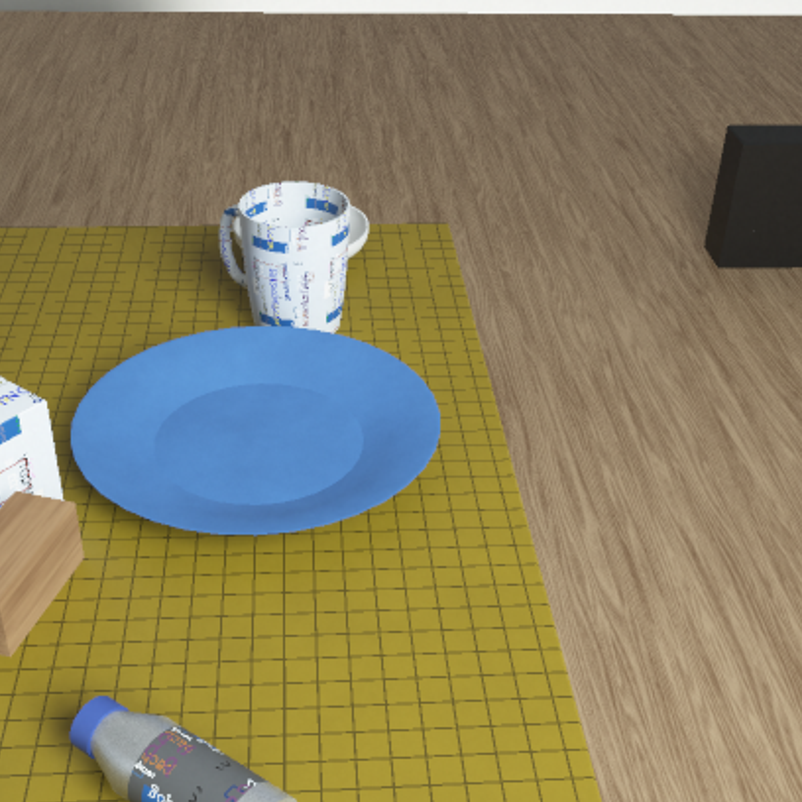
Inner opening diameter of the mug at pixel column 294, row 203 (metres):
0.086
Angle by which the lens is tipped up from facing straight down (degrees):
57
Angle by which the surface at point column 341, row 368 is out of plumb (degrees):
68
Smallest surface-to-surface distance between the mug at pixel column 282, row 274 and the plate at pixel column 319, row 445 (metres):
0.010
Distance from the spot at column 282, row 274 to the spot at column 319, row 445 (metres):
0.161
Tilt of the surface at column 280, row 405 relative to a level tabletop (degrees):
0
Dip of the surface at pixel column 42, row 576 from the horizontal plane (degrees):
90
